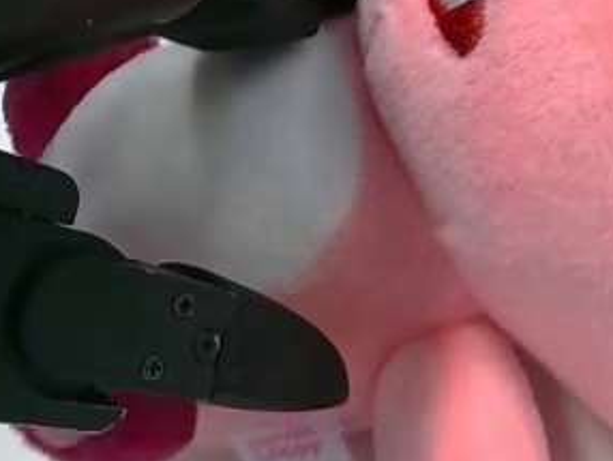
the spot at (95, 217) behind the spot at (569, 67) (depth): 35 mm
farther of the spot at (524, 277) and the spot at (136, 101): the spot at (136, 101)
the spot at (202, 142) depth (from camera): 137 mm
depth at the spot at (189, 65): 139 mm
range to the spot at (256, 13): 124 mm
